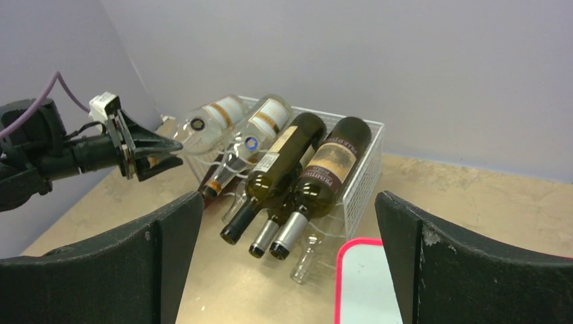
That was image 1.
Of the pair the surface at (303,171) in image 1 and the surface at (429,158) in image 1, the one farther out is the surface at (429,158) in image 1.
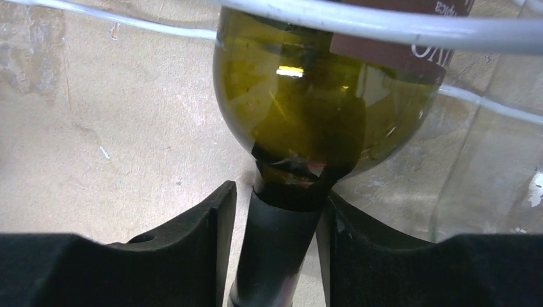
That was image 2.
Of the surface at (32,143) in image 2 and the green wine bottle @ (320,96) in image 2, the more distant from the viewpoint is the surface at (32,143) in image 2.
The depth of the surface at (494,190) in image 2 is 5 in.
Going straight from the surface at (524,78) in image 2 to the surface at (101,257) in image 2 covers 6 in.
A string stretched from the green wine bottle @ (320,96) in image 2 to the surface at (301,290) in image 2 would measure 5 in.
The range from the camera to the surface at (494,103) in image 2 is 5 in.
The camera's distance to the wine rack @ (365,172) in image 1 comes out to 21 in.
